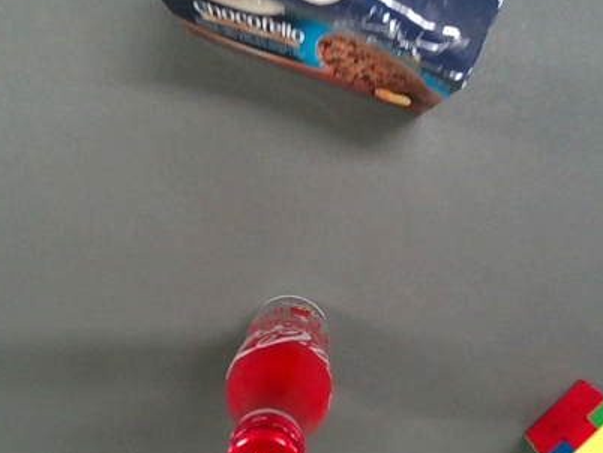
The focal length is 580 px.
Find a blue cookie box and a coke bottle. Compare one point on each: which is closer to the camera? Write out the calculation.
Blue cookie box: pixel (317, 11), depth: about 24.2 cm
Coke bottle: pixel (279, 417), depth: about 22.0 cm
Compare the depths: 22.0 < 24.2
Answer: coke bottle
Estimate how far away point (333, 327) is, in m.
0.39
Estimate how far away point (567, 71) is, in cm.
35.4
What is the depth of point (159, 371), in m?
0.39
